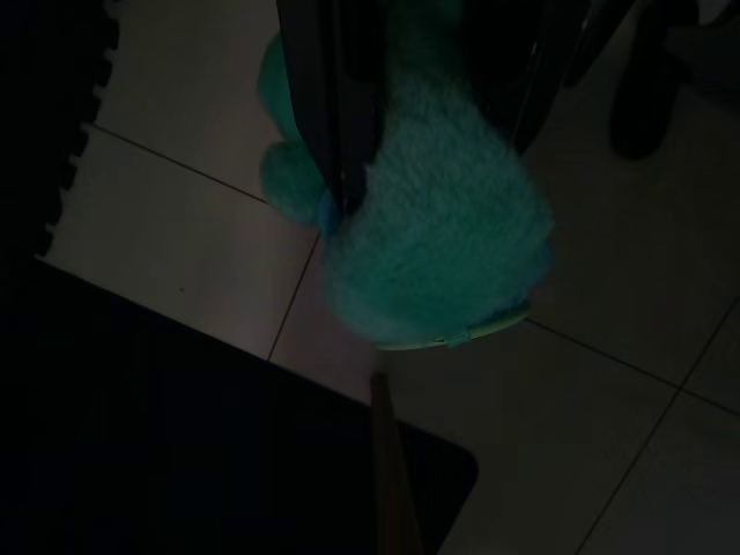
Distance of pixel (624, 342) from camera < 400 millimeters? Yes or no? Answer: No.
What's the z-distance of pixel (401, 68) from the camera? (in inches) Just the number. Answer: 2.8
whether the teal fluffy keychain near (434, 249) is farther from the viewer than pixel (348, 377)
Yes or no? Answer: No.
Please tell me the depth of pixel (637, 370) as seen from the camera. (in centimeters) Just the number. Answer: 70.7
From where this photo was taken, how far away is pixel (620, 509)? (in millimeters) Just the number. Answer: 758
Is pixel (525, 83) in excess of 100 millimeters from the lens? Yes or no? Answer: No.
